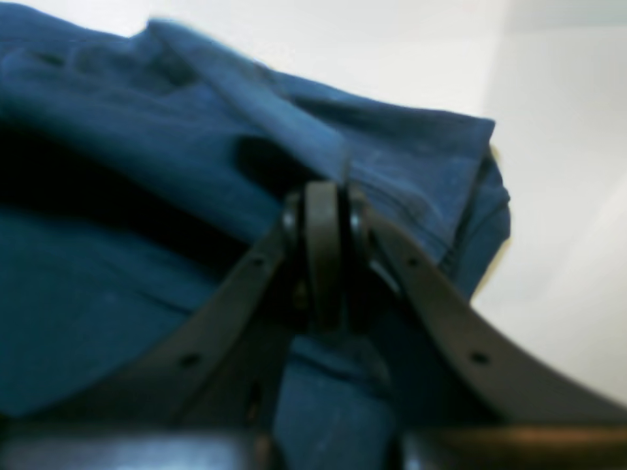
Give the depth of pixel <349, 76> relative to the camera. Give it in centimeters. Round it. About 21 cm from the camera.
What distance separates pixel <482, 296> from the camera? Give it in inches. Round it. It's about 8 in away.
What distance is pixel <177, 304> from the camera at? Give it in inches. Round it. It's roughly 7 in from the lens.
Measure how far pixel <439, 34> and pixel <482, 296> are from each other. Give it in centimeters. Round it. I'd say 17 cm.
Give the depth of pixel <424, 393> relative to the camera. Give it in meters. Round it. It's about 0.07 m away.
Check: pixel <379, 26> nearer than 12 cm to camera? No
